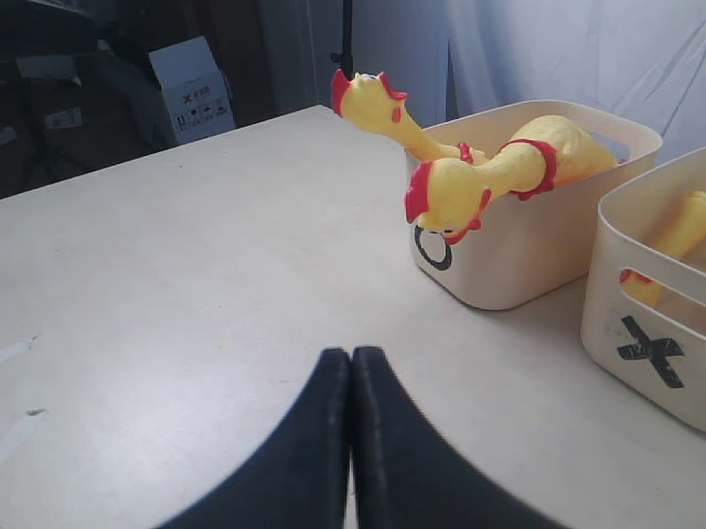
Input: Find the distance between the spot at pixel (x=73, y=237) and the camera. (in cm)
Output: about 73.3 centimeters
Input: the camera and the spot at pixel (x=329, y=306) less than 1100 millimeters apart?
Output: yep
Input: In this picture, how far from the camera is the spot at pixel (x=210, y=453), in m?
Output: about 0.436 meters
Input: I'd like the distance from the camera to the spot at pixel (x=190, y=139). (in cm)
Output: about 178.7 centimeters
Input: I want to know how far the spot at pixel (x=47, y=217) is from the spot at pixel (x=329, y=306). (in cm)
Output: about 47.1 centimeters
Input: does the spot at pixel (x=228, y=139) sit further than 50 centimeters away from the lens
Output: yep
